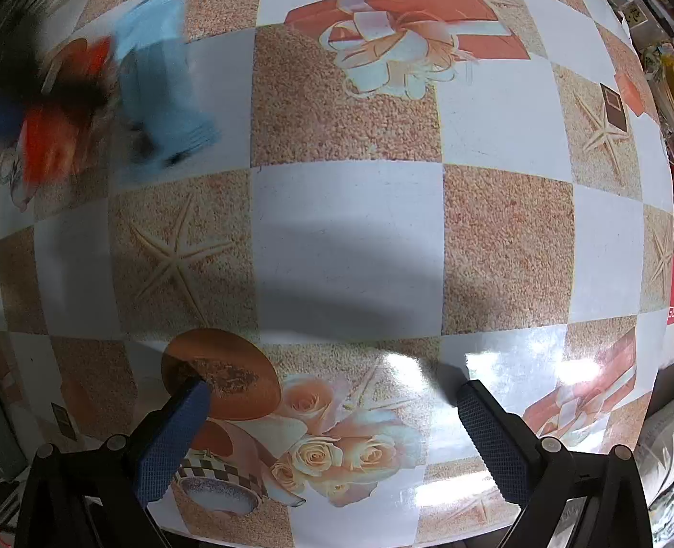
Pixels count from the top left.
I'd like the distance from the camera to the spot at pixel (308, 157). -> Somewhere near 10.5 centimetres.
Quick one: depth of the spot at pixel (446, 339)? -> 11.4 centimetres or so.
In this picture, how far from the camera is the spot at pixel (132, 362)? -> Looks like 11.7 centimetres.
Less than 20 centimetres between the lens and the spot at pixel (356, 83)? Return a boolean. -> True
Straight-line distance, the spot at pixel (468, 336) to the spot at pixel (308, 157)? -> About 9.6 centimetres.
